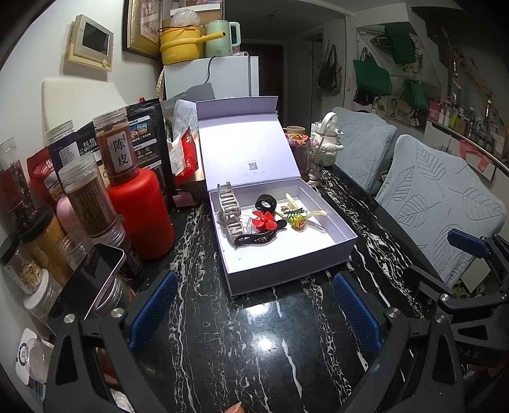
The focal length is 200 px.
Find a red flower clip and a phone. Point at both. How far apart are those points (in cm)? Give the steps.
Red flower clip: pixel (266, 222), depth ~ 36.9 cm
Phone: pixel (94, 274), depth ~ 16.4 cm
Offset in the image plane ~ 21.7 cm
Depth offset = 36.9 - 16.4 = 20.5 cm
Straight-line distance = sqrt(offset in the image plane**2 + depth offset**2) = sqrt(21.7**2 + 20.5**2) = 29.9 cm
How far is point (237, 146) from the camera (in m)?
0.46
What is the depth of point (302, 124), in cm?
314.7
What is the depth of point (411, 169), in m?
0.45
